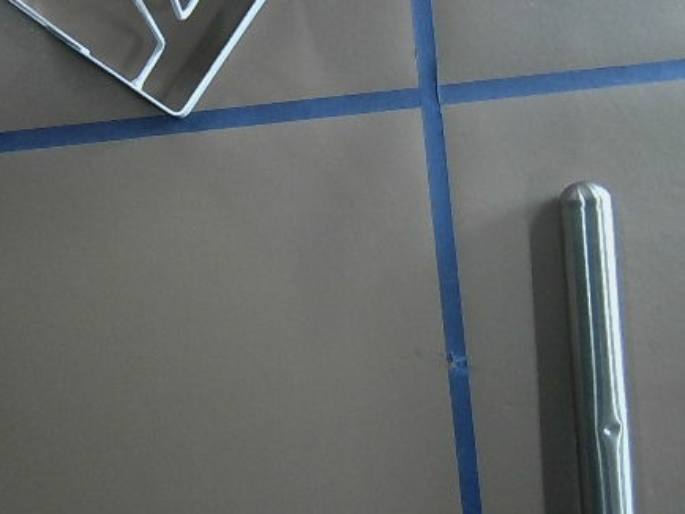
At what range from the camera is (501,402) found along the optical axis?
378mm

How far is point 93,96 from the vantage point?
34.3 cm

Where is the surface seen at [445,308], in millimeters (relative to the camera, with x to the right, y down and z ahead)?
(51, 25, 371)

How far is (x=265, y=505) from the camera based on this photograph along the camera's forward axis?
0.370 meters

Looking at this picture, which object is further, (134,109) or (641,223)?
(641,223)

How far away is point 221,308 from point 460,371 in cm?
12.3

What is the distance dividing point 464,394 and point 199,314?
0.452 feet

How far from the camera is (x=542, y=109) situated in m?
0.367

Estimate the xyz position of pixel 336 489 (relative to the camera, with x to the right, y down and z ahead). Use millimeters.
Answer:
(-3, 116, 374)

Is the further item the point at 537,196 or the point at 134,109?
the point at 537,196

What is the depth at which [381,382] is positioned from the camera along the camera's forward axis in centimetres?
37.1

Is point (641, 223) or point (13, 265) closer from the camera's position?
point (13, 265)

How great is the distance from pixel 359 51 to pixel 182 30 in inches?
3.39

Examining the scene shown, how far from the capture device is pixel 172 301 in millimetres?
356

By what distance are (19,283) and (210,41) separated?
0.150 m

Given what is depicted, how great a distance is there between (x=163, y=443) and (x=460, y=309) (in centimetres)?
16.1

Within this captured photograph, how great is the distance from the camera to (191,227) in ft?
1.162

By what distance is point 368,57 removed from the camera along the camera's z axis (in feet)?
1.168

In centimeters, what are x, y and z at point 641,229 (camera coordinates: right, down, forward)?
(14.8, -1.4, 37.8)

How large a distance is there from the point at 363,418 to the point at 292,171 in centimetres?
12.8

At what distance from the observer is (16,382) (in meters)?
0.352
